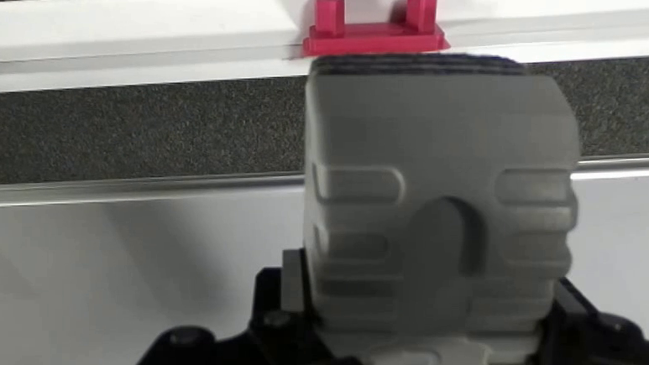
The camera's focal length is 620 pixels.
Find the distance between the grey whiteboard eraser at pixel <438, 124> and the white shelf at pixel <102, 28>. In inches, please. Digits only.
25.1

What's the range from the camera to the grey whiteboard eraser at pixel <438, 124> (inches)? Digits only.
4.8

If I'm looking through this camera, how far away is the white shelf at pixel <102, 28> (inches)? Digits only.
26.7

depth from camera for the red bracket at pixel <375, 38>
In inches, please. Digits only.
26.3

How far do you reckon the red bracket at pixel <375, 38> is from point <222, 334> (inches)? Digits only.
14.7

